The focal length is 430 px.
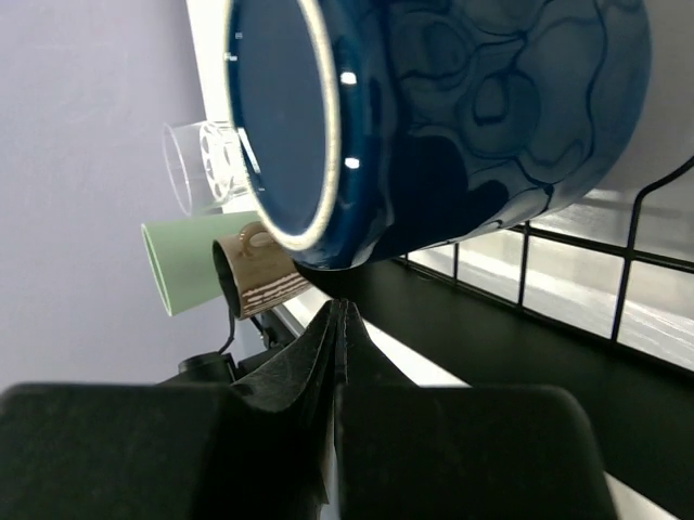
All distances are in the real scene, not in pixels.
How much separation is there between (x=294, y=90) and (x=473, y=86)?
0.124 feet

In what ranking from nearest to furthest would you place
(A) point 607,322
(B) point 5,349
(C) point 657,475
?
1. (C) point 657,475
2. (A) point 607,322
3. (B) point 5,349

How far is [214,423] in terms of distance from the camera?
33mm

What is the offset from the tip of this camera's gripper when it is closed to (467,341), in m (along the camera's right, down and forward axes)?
(0.046, 0.012, 0.004)

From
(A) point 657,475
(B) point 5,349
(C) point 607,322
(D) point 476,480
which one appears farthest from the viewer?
(B) point 5,349

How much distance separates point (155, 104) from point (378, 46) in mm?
605

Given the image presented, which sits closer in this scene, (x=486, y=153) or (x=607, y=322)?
(x=486, y=153)

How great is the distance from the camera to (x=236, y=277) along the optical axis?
0.305m

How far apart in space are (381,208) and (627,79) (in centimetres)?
7.3

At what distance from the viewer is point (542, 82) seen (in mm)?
91

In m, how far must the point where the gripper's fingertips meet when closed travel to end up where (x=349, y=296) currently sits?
0.044

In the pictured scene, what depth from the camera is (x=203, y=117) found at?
24.28 inches

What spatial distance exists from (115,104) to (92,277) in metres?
0.249

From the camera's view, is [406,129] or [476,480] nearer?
[476,480]

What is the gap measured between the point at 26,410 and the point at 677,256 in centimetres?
14.7

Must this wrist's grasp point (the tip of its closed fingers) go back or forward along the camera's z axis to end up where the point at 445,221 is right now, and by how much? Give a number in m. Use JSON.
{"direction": "back", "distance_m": 0.053}

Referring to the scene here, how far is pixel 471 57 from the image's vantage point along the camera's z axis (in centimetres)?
8.0

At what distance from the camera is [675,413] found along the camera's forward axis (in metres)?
0.113

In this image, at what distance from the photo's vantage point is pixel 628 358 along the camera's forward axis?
139 millimetres

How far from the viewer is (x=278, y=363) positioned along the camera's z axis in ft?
0.294

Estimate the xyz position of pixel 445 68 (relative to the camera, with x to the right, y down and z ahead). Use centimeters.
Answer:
(1.6, -3.5, 7.7)

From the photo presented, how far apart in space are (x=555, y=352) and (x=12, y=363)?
72.5 cm

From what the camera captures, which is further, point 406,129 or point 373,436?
point 406,129

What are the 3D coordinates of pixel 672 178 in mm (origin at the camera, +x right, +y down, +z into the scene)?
(89, -22, 118)

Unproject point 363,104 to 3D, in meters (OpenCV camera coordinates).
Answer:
(0.001, -0.026, 0.073)

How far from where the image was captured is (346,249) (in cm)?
9.5

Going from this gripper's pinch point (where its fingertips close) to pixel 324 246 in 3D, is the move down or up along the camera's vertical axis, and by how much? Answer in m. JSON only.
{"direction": "up", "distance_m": 0.021}
